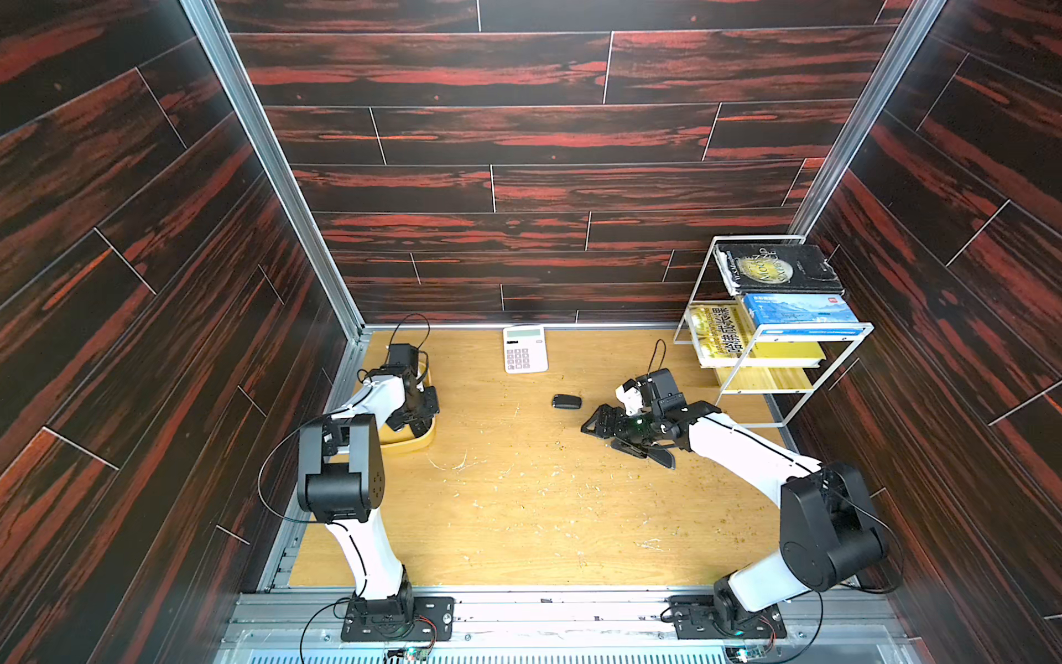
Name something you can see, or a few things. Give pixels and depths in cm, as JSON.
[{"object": "blue book", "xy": [763, 309], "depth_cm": 77.9}, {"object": "white metal shelf rack", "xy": [774, 324], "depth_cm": 76.0}, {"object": "white calculator", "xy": [524, 346], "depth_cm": 116.1}, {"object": "yellow book", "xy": [814, 352], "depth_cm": 91.8}, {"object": "black book gold emblem", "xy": [746, 269], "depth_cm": 85.2}]
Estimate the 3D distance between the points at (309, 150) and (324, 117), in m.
0.085
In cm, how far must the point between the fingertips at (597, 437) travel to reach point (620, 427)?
10.6
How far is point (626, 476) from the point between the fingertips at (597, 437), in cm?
13.0
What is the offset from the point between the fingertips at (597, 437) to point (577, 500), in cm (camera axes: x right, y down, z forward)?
-4.2, 14.2, 1.0
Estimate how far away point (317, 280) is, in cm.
108.0
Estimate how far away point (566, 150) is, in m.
0.822
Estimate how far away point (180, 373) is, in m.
0.646
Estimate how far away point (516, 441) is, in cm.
99.3
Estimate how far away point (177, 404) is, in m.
0.639
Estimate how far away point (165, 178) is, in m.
0.619
